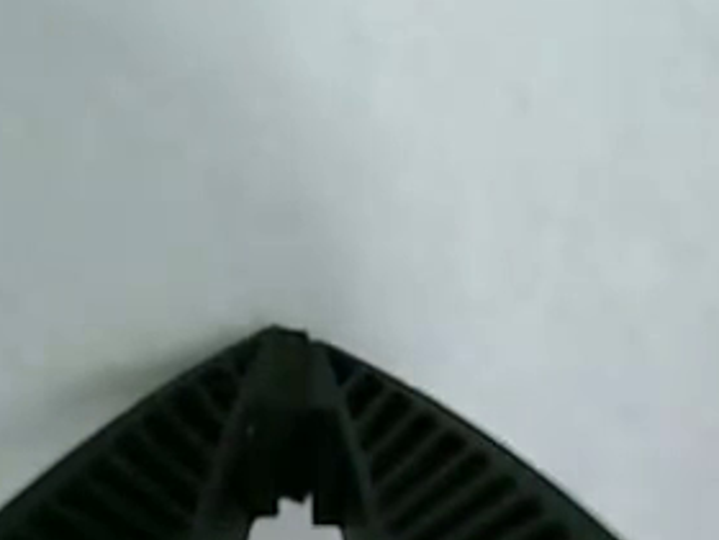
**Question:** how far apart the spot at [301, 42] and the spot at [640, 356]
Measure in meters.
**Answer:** 0.053 m

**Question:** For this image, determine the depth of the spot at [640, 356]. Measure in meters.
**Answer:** 0.134 m

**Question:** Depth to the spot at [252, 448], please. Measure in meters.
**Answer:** 0.111 m

